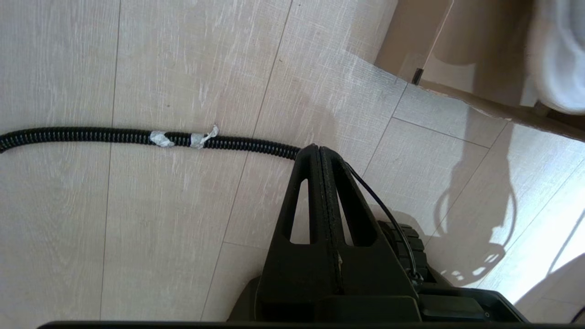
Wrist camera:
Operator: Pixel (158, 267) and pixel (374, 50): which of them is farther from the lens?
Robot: pixel (158, 267)
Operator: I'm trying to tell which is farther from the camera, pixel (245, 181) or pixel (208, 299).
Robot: pixel (208, 299)
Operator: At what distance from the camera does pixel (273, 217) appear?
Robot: 51.8 cm
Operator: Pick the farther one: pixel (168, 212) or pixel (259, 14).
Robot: pixel (168, 212)
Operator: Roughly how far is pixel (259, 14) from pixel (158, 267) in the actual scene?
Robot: 46.4 cm
